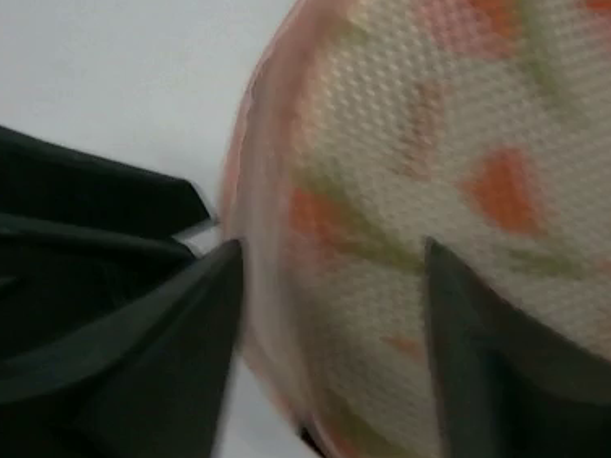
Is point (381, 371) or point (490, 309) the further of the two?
point (381, 371)

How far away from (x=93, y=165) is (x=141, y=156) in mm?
200

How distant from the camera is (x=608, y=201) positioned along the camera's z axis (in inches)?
6.06

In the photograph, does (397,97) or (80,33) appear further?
(80,33)

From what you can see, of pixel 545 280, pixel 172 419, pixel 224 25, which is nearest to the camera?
pixel 172 419

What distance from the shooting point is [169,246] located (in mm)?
138

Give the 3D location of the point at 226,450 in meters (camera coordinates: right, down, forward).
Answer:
(-0.039, 0.109, 0.328)

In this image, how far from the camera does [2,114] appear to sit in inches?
15.57

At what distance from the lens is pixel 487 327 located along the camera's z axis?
91 millimetres

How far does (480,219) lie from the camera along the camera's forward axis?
0.469 feet

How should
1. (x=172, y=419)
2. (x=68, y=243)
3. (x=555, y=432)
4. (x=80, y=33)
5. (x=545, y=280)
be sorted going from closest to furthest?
(x=555, y=432)
(x=172, y=419)
(x=68, y=243)
(x=545, y=280)
(x=80, y=33)

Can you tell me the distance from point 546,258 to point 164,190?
0.304 feet

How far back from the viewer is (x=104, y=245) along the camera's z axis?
5.09 inches

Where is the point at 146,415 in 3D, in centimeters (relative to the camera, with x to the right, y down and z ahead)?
(-2.0, 2.4, 8.5)

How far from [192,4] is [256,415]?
0.692 feet

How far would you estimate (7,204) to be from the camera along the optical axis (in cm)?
15.1

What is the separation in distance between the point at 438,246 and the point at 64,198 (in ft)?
0.285

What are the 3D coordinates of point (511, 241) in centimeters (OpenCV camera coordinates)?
(4.8, 0.3, 14.5)

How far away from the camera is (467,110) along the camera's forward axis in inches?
5.49

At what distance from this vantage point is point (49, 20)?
1.236ft

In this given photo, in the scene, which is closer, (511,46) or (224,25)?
(511,46)

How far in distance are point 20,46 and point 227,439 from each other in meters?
0.260

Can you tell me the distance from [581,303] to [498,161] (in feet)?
0.139
